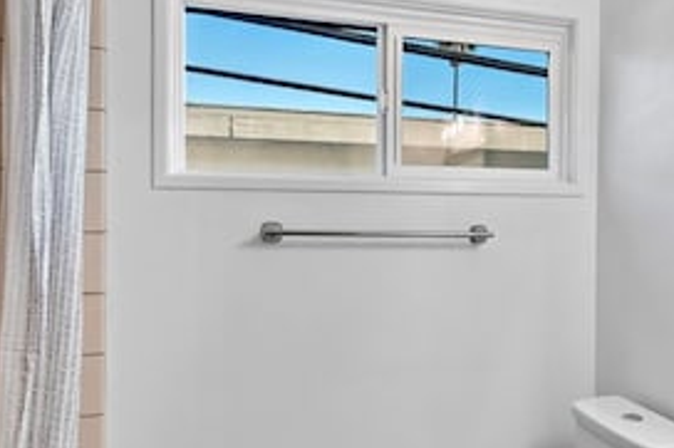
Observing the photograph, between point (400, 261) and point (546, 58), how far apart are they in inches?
34.1

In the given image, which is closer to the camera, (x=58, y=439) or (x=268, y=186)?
(x=58, y=439)

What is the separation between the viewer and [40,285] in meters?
1.54

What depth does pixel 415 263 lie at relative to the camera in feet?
6.25

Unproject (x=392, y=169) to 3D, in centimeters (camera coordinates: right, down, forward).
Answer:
(19, -16, 194)

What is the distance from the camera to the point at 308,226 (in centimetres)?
187

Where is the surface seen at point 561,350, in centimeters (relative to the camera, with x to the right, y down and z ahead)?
(74, 41, 197)

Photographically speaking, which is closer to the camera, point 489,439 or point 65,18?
point 65,18

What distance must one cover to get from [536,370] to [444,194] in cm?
64

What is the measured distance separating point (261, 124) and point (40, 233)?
666mm

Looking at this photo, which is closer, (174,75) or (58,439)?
(58,439)

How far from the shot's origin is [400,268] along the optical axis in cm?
190

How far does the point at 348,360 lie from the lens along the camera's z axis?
1.89m

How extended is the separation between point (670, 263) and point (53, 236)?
4.90 ft

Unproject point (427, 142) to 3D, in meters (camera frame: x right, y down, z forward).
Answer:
(0.30, -0.26, 2.01)

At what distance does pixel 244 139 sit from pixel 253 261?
364 millimetres

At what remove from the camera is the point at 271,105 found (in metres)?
1.97

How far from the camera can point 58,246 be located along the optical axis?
61.8 inches

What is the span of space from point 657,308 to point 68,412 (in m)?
1.47

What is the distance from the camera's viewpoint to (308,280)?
1873mm

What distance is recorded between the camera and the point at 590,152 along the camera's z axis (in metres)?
1.97
